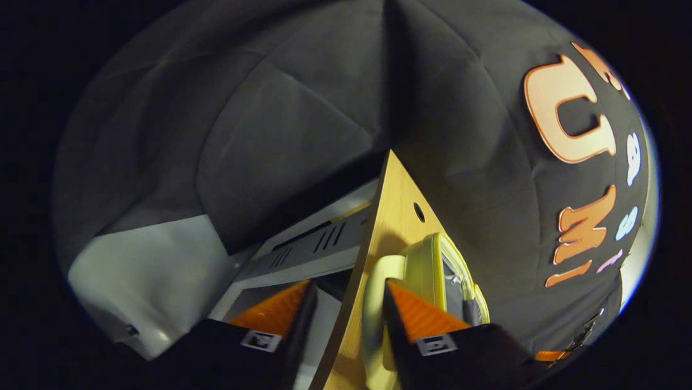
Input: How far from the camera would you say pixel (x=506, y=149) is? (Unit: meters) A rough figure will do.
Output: Roughly 0.40 meters.
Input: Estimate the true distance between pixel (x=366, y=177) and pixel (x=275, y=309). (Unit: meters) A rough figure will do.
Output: Roughly 0.57 meters.
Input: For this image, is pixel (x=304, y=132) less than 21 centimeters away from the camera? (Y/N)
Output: N.
